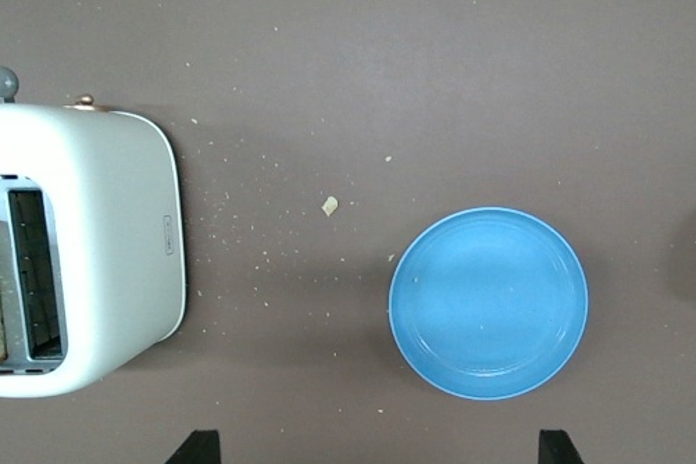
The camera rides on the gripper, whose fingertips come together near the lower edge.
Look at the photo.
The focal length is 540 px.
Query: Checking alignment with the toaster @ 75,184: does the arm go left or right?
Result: Looks like left.
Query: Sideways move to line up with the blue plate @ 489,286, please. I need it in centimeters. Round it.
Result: It's 9 centimeters right.
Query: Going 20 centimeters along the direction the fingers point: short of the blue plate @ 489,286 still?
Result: Yes.
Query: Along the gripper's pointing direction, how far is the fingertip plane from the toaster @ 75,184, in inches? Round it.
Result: 9 inches in the pointing direction.
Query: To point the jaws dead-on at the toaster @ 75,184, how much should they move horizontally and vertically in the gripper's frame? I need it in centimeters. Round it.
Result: You'd move 24 centimeters left and 8 centimeters up.
